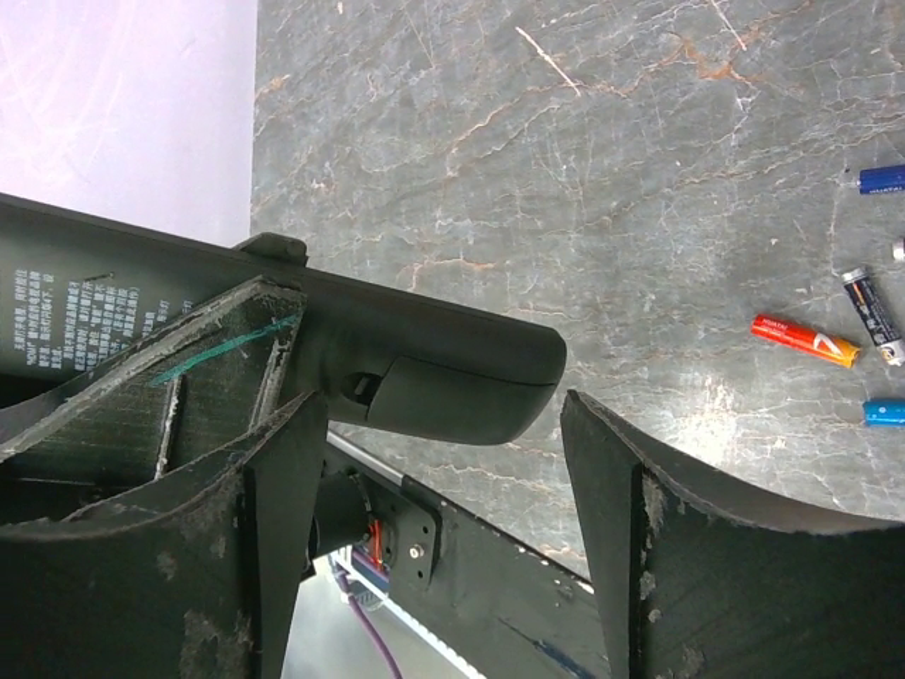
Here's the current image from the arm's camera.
> Looking down the gripper's axis, how far ahead of the tips is the blue battery at [881, 180]?
[A] 7.4 centimetres
[B] 15.8 centimetres
[C] 10.8 centimetres
C
> Is the blue battery at [881, 180] on the left or right of the gripper as seen in the photo?
[A] right
[B] left
A
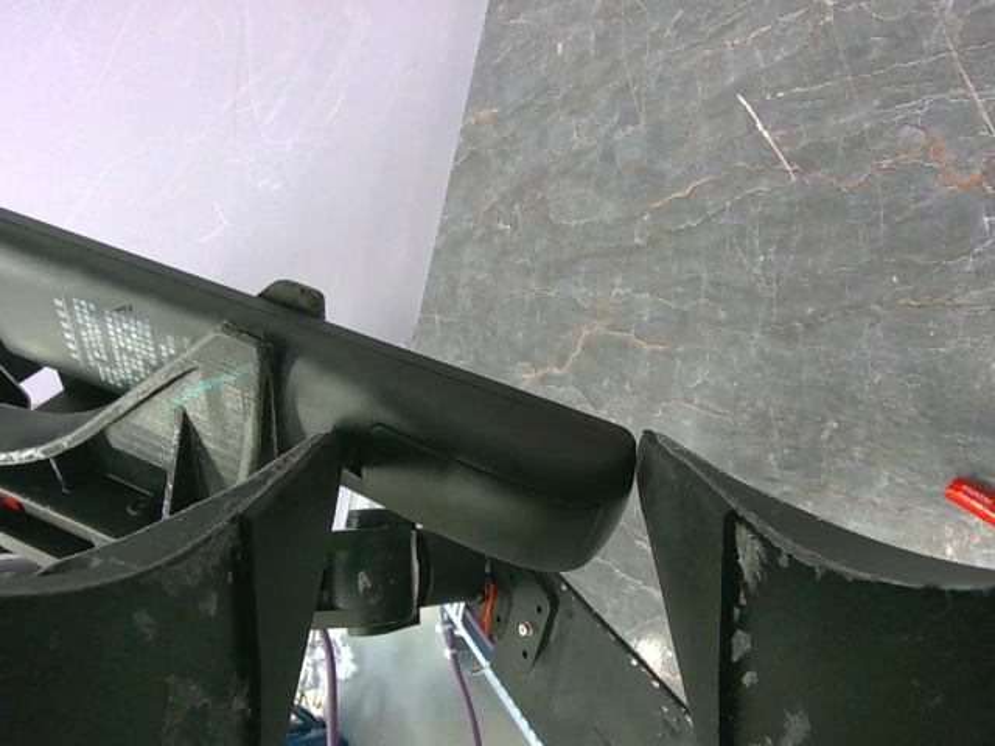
> Looking down the gripper's axis, how far ahead of the tips is the red-orange battery at [966, 493]?
[A] 1.5 centimetres
[B] 2.9 centimetres
[C] 0.8 centimetres
B
> Is the red-orange battery at [966, 493] on the left or right of the gripper as seen in the photo?
[A] right
[B] left
A
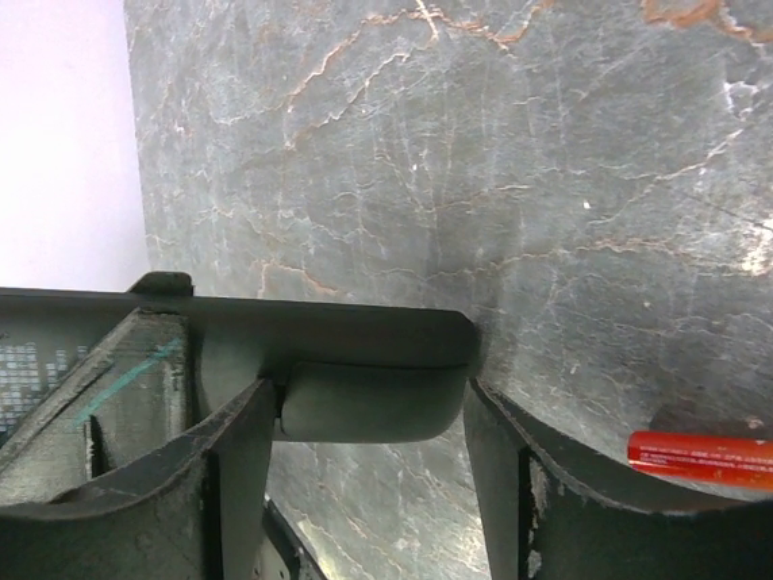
> Is the red-orange battery at [725, 460] on the left or right of the gripper as seen in the photo?
[A] left
[B] right
B
